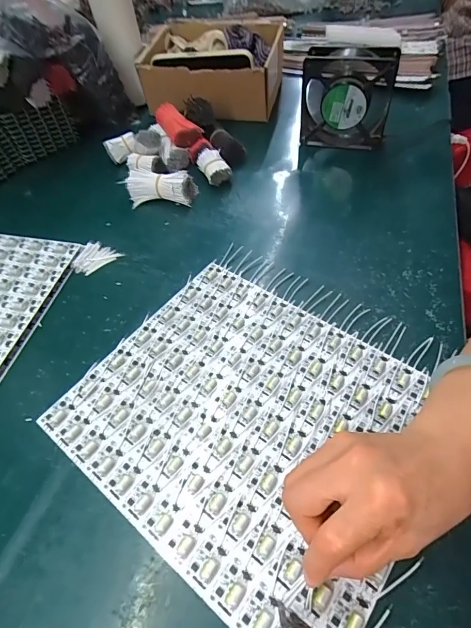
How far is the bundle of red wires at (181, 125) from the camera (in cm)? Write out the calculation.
Edges: (156, 110), (195, 143)
Actual span ≈ 7.7 cm
Apparent span = √((195 - 156)² + (143 - 110)²) = 51 px
Focal length ≈ 370 px
Depth = focal length × actual span / apparent span = 370 × 7.7 / 51 = 55.9 cm
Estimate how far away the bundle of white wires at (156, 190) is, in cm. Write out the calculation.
Edges: (126, 189), (197, 187)
Actual span ≈ 9.8 cm
Apparent span = √((197 - 126)² + (189 - 187)²) = 71 px
Depth = focal length × actual span / apparent span = 370 × 9.8 / 71 = 51.1 cm
